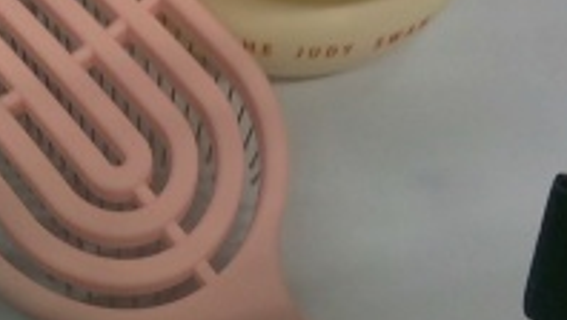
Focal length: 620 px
Input: depth check: the pink hairbrush near (87, 135) beyond the point at (514, 84)? Write 1 for yes and 0 for no.
Output: 0
Input: Camera distance of the point at (493, 261)?
Output: Roughly 164 mm from the viewpoint.
Input: How far into the scene is the point at (396, 110), counting from the camera?
Output: It's roughly 177 mm from the lens.
Input: Based on this photo, what's the distance between the point at (127, 30) and the point at (90, 138)?
Output: About 26 mm.
Input: Determine the distance from the point at (396, 110) to the pink hairbrush near (87, 135).
Output: Roughly 87 mm in a straight line.
